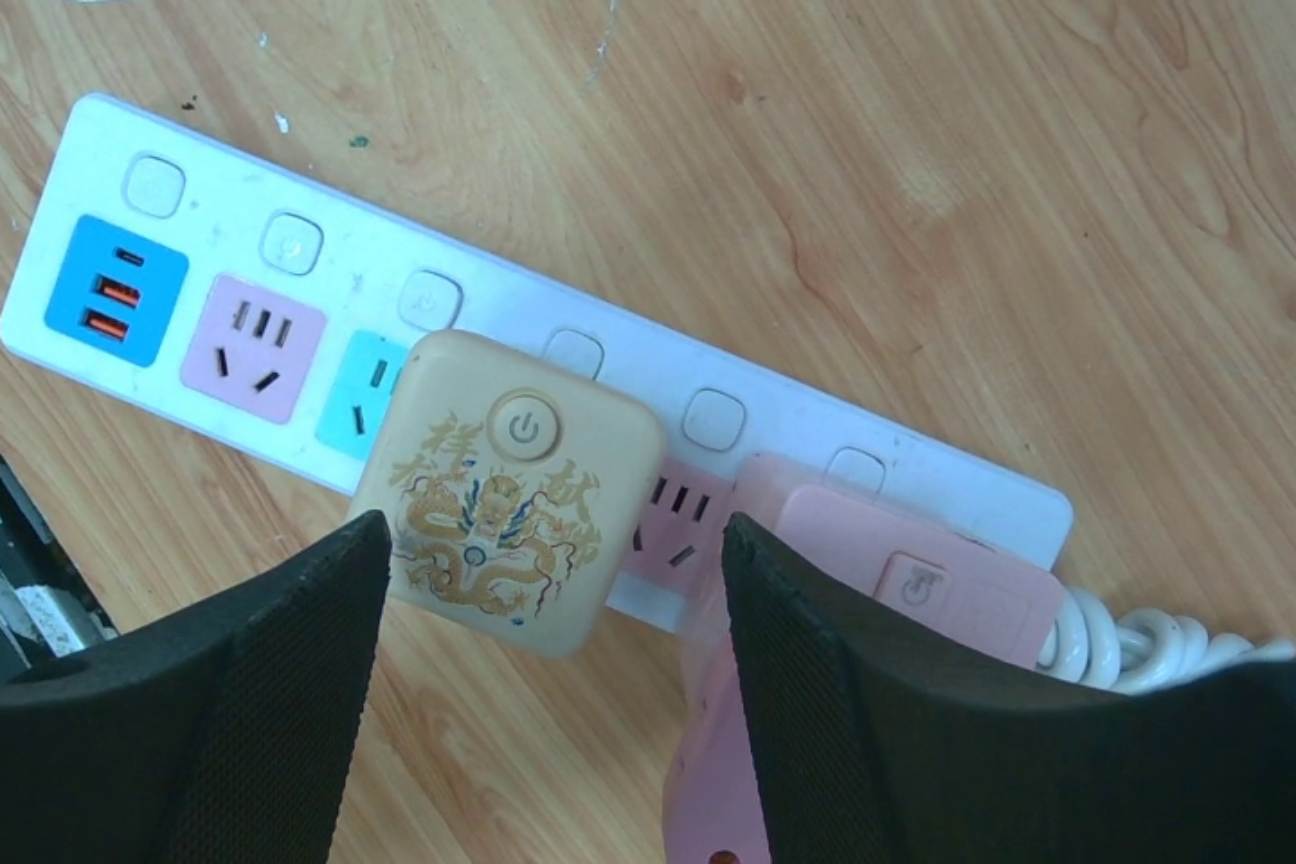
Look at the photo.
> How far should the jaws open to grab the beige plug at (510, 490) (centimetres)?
Around 5.4 cm
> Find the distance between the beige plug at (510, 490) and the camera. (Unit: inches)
Around 6.1 in
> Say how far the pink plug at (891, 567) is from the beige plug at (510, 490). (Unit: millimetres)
Around 77 mm
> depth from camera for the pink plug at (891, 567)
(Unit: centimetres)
Around 15.1 cm
